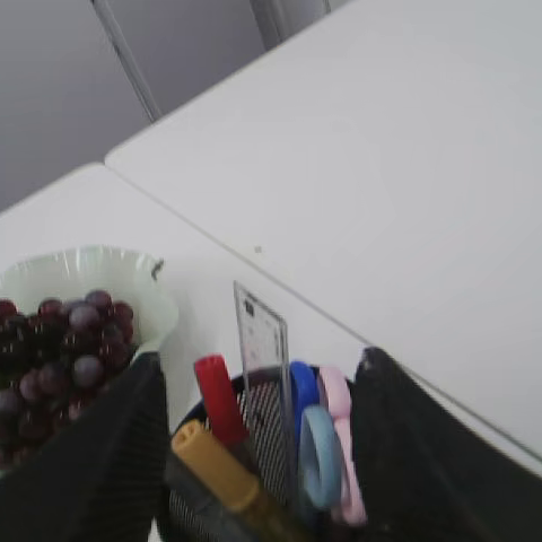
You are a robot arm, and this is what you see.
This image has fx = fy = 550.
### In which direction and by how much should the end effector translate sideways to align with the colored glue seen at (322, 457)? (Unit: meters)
right 0.020m

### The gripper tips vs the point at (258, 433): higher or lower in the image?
higher

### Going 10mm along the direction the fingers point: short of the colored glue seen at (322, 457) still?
yes

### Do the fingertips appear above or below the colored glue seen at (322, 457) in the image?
above

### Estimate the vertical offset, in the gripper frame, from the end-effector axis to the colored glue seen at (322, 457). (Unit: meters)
down 0.049m

